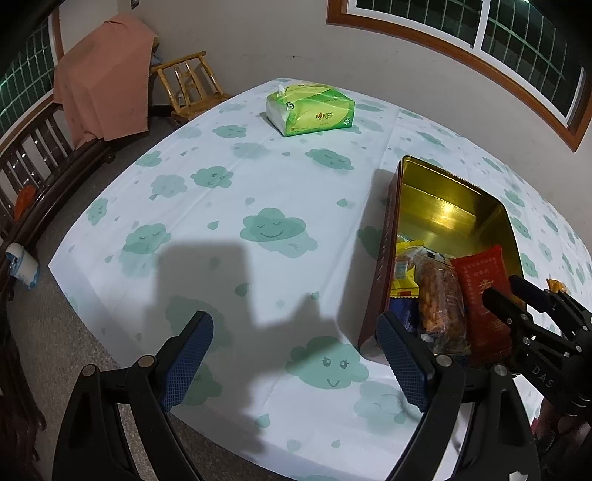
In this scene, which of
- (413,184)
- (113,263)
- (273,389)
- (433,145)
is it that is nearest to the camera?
(273,389)

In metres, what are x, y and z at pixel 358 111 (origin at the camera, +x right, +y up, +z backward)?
(0.139, 0.306, -0.417)

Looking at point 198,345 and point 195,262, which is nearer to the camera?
point 198,345

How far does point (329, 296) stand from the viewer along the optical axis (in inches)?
7.85

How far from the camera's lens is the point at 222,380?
157 mm

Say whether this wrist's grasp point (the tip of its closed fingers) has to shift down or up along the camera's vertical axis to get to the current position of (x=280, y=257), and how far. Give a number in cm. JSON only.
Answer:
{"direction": "up", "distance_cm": 2.9}

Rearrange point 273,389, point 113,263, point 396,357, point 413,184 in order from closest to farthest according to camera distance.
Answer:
point 396,357 < point 273,389 < point 113,263 < point 413,184

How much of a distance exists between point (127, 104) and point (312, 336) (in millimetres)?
2021

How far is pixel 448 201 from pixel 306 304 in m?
0.252

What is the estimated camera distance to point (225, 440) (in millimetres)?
128

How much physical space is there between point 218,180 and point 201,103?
1.358 metres

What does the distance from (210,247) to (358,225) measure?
0.525 ft

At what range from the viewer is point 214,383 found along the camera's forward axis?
154 mm

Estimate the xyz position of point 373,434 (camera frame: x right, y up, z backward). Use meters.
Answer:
(0.064, -0.149, -0.133)

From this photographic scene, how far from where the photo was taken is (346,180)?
0.283 meters

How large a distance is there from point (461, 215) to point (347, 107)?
9.97 inches

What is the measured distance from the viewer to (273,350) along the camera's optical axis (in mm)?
173

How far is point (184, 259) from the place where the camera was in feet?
0.703

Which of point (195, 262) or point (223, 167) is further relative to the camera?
point (223, 167)

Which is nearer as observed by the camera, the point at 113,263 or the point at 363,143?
the point at 113,263

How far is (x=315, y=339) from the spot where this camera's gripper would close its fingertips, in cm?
6.4

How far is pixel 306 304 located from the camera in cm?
19.5

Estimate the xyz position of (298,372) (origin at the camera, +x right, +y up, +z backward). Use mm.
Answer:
(3, -96, -164)

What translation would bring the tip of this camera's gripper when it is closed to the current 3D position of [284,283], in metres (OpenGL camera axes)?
(-0.009, 0.006, -0.074)

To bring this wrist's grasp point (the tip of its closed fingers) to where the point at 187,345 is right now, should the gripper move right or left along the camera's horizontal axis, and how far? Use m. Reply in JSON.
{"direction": "left", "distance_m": 0.042}

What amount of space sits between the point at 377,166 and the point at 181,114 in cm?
132.4

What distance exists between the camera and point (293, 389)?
156 mm
